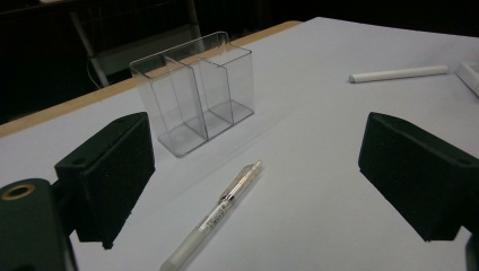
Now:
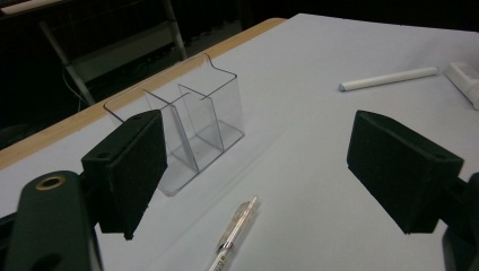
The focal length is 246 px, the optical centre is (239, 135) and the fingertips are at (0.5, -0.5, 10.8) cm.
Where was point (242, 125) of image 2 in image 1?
[252, 105]
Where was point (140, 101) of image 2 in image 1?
[161, 68]
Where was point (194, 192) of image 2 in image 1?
[202, 156]
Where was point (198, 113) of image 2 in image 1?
[213, 93]
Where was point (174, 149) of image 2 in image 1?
[188, 120]
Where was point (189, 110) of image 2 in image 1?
[205, 89]
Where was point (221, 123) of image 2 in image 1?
[234, 102]
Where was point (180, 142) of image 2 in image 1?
[195, 114]
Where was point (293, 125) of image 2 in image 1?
[301, 108]
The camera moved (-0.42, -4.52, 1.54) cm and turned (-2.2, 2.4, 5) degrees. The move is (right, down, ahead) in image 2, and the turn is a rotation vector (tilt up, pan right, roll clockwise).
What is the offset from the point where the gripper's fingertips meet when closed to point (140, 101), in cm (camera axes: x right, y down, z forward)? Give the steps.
Match in image 1: (161, 68)
Lens distortion: small
Corrected for the turn = (161, 68) rotated by (2.2, -2.4, -5) degrees = (142, 64)
Disparity in y = 64 - 101 = -37 px
Pixels from centre = 64 - 135 = -71 px
Depth = (focal length × move down - pixels from centre × move ahead) / disparity = (246 × (-4.52) - (-71) × 1.54) / (-37) = (-1111.92 - (-109.34)) / (-37) = -1002.58 / (-37) = 27.1 cm
Right of the camera = (x - centre x) × depth / focal length = (140 - 239) × 27.1 / 246 = -10.9 cm
Down from the camera = (y - centre y) × depth / focal length = (101 - 135) × 27.1 / 246 = -3.7 cm
From the fingertips = (right, down, depth) - fingertips = (-10.9, -3.7, 27.1) - (0.5, -0.5, 10.8) = (-11.4, -3.2, 16.3) cm
Is that point where the fingertips would close? no
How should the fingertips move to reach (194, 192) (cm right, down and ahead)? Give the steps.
Match in image 1: (202, 156)
Lens distortion: small
Corrected for the turn = (202, 156) rotated by (2.2, -2.4, -5) degrees = (193, 150)
Disparity in y = 150 - 192 = -42 px
Pixels from centre = 150 - 135 = 15 px
Depth = (focal length × move down - pixels from centre × move ahead) / disparity = (246 × (-4.52) - 15 × 1.54) / (-42) = (-1111.92 - 23.1) / (-42) = -1135.02 / (-42) = 27.0 cm
Right of the camera = (x - centre x) × depth / focal length = (194 - 239) × 27.0 / 246 = -4.9 cm
Down from the camera = (y - centre y) × depth / focal length = (192 - 135) × 27.0 / 246 = 6.3 cm
From the fingertips = (right, down, depth) - fingertips = (-4.9, 6.3, 27.0) - (0.5, -0.5, 10.8) = (-5.4, 6.8, 16.2) cm
Is that point where the fingertips would close? no
